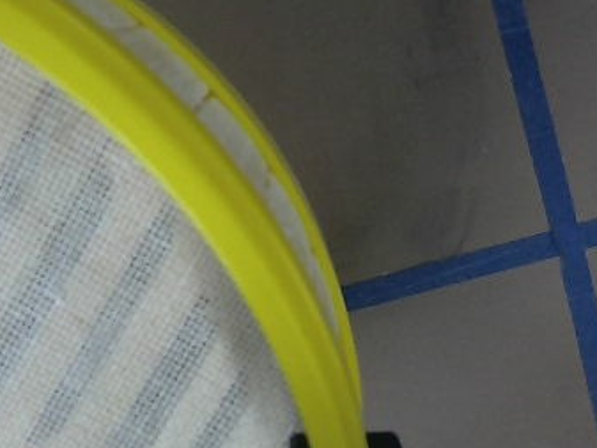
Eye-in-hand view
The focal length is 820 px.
<question>Need depth of the spot at (133, 427) from the camera. (in cm) Digits only.</question>
<answer>15.9</answer>
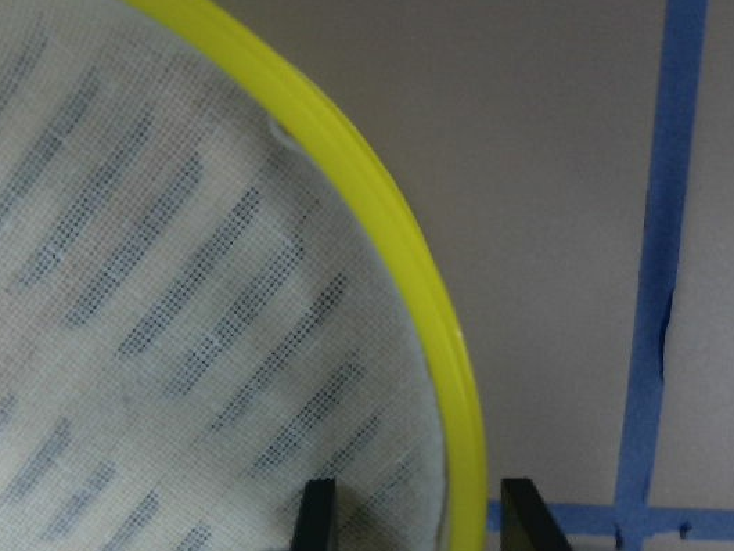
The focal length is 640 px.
<question>Need depth of the spot at (45, 191) from the camera. (in cm) Digits only.</question>
<answer>14.5</answer>
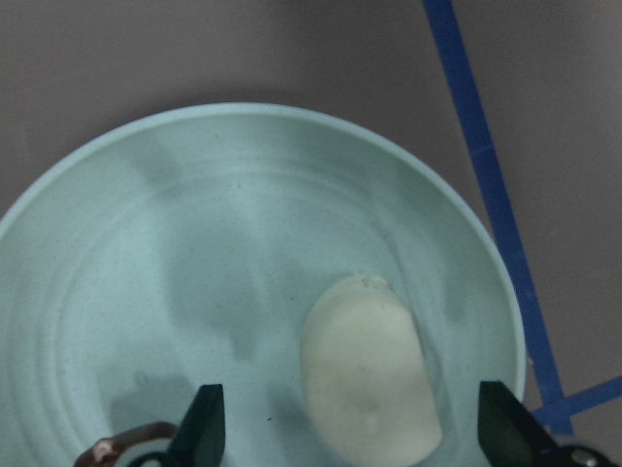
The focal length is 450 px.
<question>Need depth of the spot at (94, 46) from the camera. (in cm) Digits only.</question>
<answer>15.8</answer>
